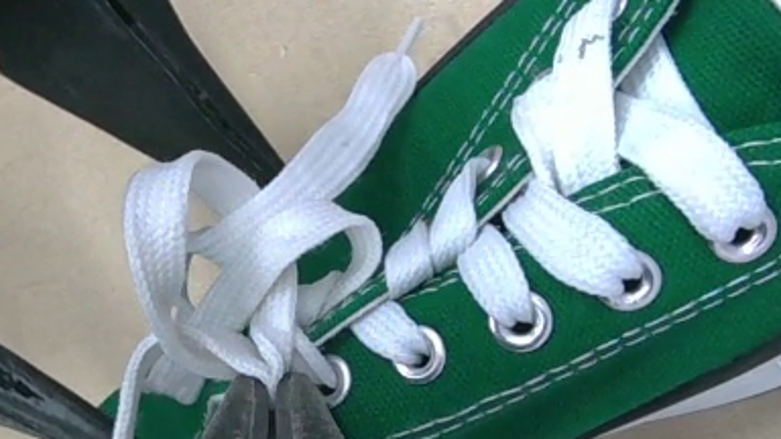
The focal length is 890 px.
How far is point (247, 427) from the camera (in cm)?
11.4
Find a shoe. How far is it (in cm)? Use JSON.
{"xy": [763, 131], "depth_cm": 12.4}
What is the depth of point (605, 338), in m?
0.136
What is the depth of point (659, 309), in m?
0.133
